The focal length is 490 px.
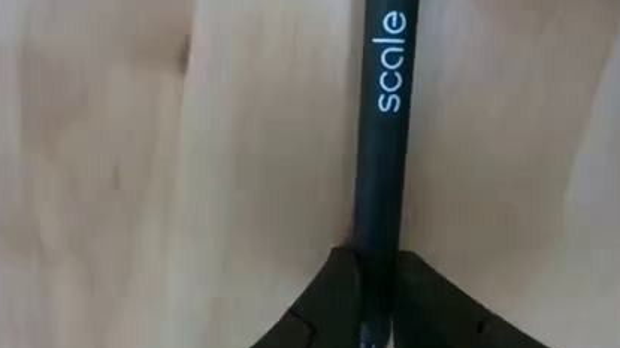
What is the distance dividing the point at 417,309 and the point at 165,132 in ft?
0.161

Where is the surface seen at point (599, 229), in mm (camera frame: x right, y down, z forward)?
(59, 11, 94)

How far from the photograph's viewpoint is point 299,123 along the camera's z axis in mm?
81

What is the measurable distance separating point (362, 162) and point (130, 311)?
0.051 metres

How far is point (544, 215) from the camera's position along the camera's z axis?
0.304 feet

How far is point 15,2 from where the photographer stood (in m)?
0.072

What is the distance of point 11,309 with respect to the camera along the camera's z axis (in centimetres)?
8.9

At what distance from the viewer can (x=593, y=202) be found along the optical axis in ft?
0.303

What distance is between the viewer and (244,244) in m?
0.087

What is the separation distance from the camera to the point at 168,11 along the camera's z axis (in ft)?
0.242

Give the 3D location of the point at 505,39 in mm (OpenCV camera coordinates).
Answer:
(33, -23, 81)

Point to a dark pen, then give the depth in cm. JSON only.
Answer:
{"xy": [381, 124], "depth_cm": 8.0}

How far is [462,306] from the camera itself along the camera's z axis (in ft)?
0.245

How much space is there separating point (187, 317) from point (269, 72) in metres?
0.049

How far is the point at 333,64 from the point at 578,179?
0.053 m
